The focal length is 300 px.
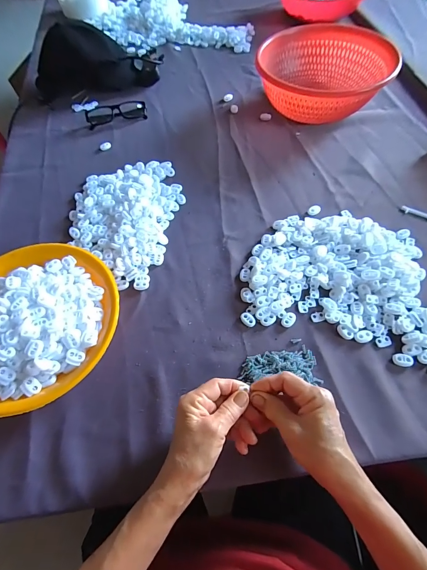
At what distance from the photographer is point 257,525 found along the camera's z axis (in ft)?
1.395

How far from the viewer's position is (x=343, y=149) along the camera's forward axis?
0.617 metres

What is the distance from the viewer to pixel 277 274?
1.465 ft

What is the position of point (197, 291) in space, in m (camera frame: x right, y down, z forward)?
(-0.025, 0.011, 0.450)

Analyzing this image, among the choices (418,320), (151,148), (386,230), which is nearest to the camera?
(418,320)

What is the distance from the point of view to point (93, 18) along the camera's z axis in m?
0.998

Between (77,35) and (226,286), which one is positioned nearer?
(226,286)

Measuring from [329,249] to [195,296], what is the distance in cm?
22.0

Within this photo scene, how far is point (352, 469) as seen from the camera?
268mm

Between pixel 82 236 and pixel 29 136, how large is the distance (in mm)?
362

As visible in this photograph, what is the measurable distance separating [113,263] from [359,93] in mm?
536

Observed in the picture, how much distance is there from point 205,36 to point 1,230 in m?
0.791

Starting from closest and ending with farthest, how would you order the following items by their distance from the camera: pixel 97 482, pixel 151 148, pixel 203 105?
1. pixel 97 482
2. pixel 151 148
3. pixel 203 105

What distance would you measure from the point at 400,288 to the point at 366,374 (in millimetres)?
133

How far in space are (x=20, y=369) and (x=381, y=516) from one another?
39.9 cm

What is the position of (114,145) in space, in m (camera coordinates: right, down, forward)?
(-0.214, -0.296, 0.644)

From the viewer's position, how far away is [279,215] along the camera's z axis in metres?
0.525

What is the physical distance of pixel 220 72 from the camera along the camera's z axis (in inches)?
31.18

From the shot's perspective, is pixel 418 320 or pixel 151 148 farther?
pixel 151 148

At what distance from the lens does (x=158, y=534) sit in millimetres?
260

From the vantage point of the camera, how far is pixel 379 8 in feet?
3.064

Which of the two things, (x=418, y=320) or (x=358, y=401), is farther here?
(x=418, y=320)

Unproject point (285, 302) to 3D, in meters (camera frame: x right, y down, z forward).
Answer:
(0.100, 0.025, 0.430)
